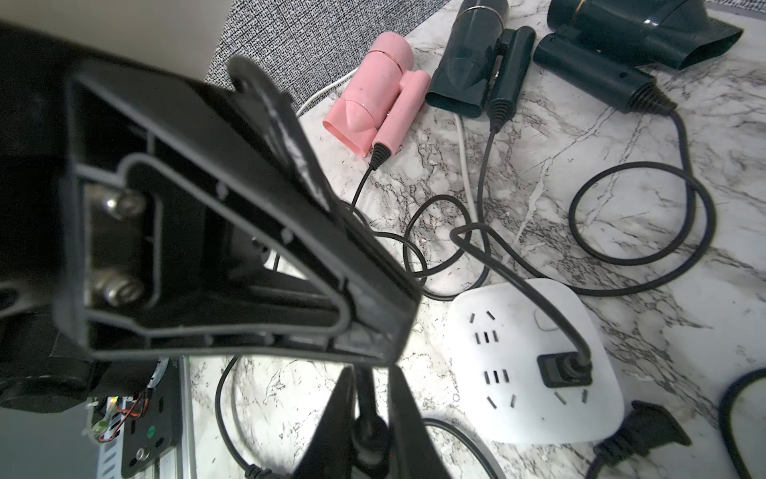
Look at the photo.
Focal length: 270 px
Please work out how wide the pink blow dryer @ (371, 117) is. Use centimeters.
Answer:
About 10 centimeters across.
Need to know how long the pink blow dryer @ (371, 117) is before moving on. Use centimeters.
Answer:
I'd put the pink blow dryer @ (371, 117) at 16 centimeters.
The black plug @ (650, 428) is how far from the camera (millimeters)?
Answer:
The depth is 159 millimeters.
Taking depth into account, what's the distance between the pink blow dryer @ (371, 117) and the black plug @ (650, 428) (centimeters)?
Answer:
Estimated: 36 centimeters.
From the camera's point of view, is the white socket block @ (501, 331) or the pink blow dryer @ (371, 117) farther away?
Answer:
The pink blow dryer is the farther one.
